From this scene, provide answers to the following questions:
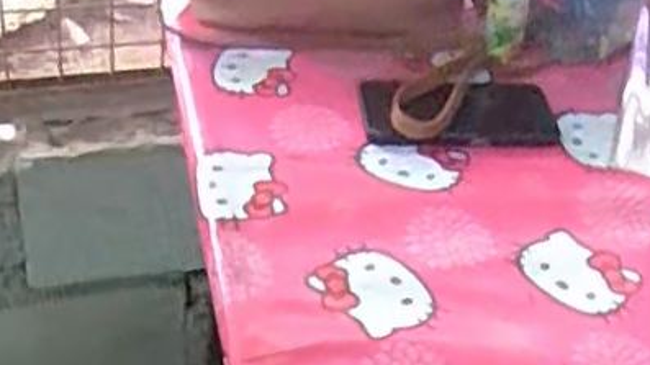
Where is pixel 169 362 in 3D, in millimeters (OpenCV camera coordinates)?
(-201, 232, 1365)

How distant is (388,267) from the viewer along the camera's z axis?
0.752m

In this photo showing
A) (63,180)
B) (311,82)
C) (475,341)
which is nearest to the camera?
(475,341)

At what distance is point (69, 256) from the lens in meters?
1.168

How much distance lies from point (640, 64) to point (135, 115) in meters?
0.537

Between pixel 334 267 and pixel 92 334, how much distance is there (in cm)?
60.8

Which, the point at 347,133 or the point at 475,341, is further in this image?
the point at 347,133

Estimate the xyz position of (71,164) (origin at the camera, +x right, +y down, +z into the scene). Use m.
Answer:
(-0.272, -0.020, 1.119)

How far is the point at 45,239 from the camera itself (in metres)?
1.151

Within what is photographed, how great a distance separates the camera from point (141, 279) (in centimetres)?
121.2

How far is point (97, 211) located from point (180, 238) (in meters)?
0.101

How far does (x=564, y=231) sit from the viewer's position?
2.613 feet

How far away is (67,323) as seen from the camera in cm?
123.9

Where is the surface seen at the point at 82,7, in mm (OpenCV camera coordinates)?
(-559, -404, 2385)

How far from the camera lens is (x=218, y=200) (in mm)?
781

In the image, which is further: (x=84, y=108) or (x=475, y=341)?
(x=84, y=108)

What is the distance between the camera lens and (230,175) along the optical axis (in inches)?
31.43

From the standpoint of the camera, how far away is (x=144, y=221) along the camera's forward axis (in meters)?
1.178

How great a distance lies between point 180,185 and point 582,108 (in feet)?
1.565

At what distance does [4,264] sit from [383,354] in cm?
60.8

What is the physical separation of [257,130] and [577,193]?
26.1 cm

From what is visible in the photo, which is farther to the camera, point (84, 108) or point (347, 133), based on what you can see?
point (84, 108)

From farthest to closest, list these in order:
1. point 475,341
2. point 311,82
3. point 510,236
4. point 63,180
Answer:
point 63,180
point 311,82
point 510,236
point 475,341
